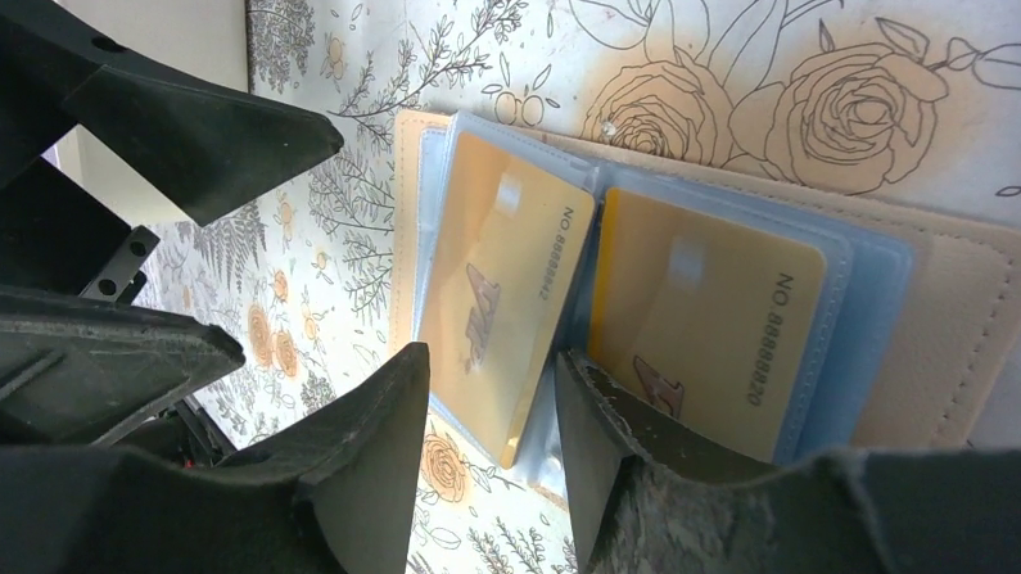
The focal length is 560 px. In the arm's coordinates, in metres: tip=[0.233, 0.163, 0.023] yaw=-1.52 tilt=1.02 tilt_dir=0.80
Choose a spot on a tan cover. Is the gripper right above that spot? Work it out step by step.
Tan cover: at (971, 285)
Where the gripper would land: (509, 349)
Gap right in the picture ≈ 0.094 m
Gap up in the picture ≈ 0.029 m
Picture right, in the arm's axes = (cos(yaw), sin(yaw)) = (cos(-1.52), sin(-1.52)) = (0.051, -0.999)
Picture up, in the arm's axes = (-sin(yaw), cos(yaw)) = (0.999, 0.051)
Move = gap right · picture right + gap up · picture up = 0.094 · (0.051, -0.999) + 0.029 · (0.999, 0.051) = (0.034, -0.092) m
New position = tip + move = (0.233, 0.163) + (0.034, -0.092) = (0.267, 0.071) m
Distance to move = √(0.034² + (-0.092)²) = 0.098 m
Lined up (within 0.02 m)? 0.098 ≥ 0.02, so no
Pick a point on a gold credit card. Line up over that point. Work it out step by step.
Gold credit card: at (706, 283)
Where the gripper would land: (509, 349)
Gap right in the picture ≈ 0.056 m
Gap up in the picture ≈ 0.026 m
Picture right, in the arm's axes = (cos(yaw), sin(yaw)) = (cos(-1.52), sin(-1.52)) = (0.051, -0.999)
Picture up, in the arm's axes = (-sin(yaw), cos(yaw)) = (0.999, 0.051)
Move = gap right · picture right + gap up · picture up = 0.056 · (0.051, -0.999) + 0.026 · (0.999, 0.051) = (0.029, -0.055) m
New position = tip + move = (0.233, 0.163) + (0.029, -0.055) = (0.262, 0.108) m
Distance to move = √(0.029² + (-0.055)²) = 0.062 m
Already lined up (within 0.02 m)? 0.062 ≥ 0.02, so no
